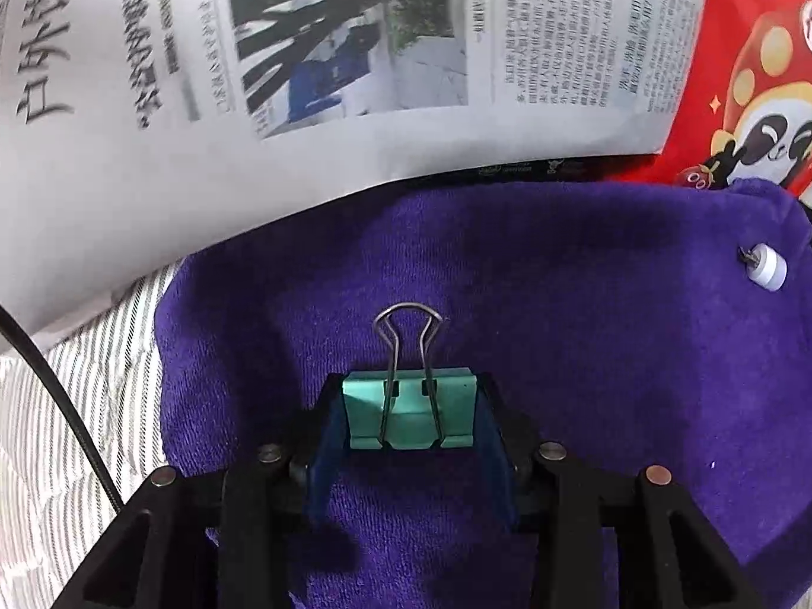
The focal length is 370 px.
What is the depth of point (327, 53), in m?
0.07
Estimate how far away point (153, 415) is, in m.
0.13
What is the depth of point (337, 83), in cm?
8.1
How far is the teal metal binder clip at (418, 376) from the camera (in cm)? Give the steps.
True size ≈ 4.0 cm
Edge pixels: (346, 376), (474, 376)
Size in pixels = 474 − 346 = 128 px
Depth = focal length × true size ÷ size in pixels = 370 × 4.0 ÷ 128 = 11.6 cm
